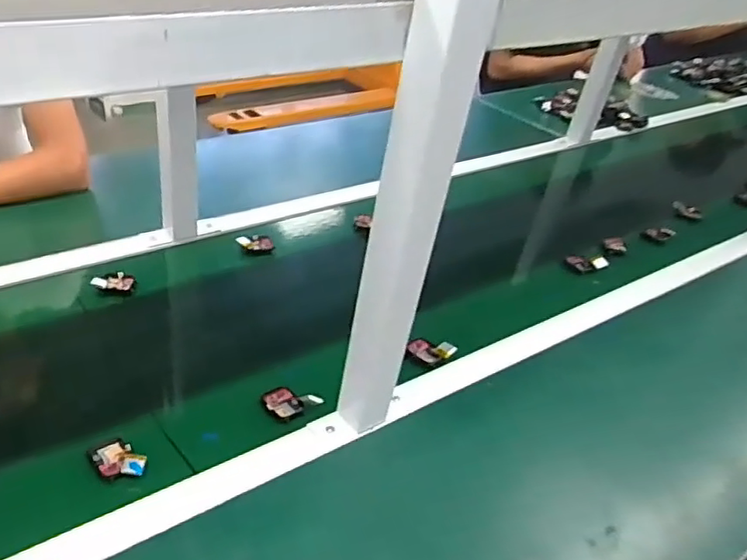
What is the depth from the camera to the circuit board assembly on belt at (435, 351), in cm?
76.5
